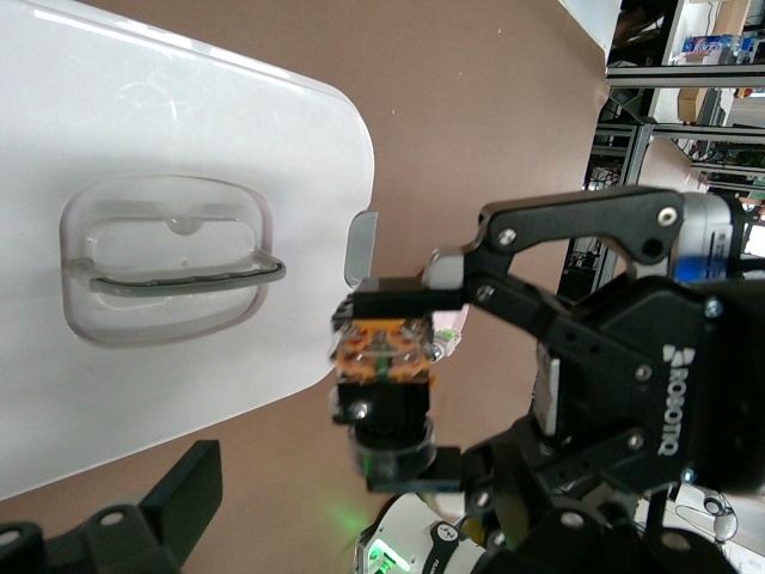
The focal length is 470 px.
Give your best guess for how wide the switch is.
approx. 0.022 metres
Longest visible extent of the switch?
approx. 0.036 metres
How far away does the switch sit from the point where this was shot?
approx. 0.168 metres
